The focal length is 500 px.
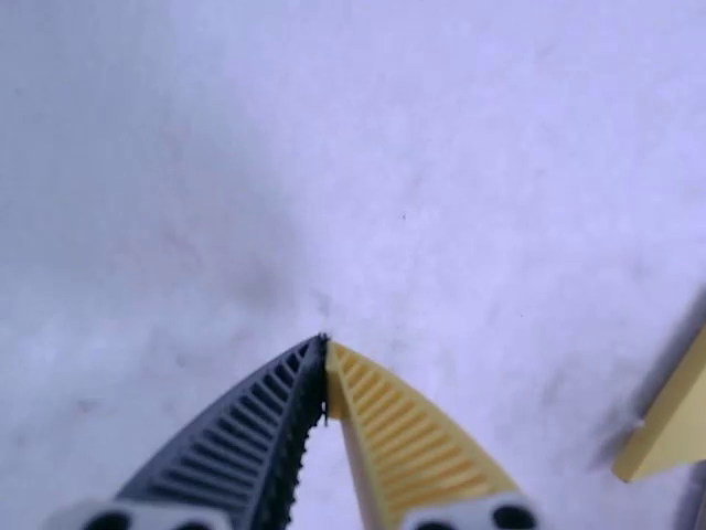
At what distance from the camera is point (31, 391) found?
13.5 centimetres

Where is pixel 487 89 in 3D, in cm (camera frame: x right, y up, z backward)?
(3.7, 4.8, -13.7)

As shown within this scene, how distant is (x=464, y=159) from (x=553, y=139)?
0.03 meters

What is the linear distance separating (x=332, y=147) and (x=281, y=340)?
0.181 ft

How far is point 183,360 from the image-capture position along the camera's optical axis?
13.8 centimetres

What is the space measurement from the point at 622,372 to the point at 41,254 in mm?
168

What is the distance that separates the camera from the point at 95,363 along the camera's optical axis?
13.6cm

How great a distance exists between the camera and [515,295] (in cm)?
14.5

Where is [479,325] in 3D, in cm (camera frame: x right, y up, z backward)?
(3.7, -1.7, -14.5)

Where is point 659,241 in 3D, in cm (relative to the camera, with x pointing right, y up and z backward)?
(9.0, 0.7, -14.8)

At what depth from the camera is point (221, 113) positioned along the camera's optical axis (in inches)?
5.17

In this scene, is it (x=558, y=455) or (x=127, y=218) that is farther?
(x=558, y=455)

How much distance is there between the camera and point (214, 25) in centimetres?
12.8

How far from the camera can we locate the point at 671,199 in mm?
146

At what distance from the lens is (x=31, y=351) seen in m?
0.13

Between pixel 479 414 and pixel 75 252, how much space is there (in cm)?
12.2

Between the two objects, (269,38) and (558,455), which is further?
(558,455)

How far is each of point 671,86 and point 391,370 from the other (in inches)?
4.48

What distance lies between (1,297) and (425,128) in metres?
0.12

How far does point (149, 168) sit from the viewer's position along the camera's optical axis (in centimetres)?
13.1
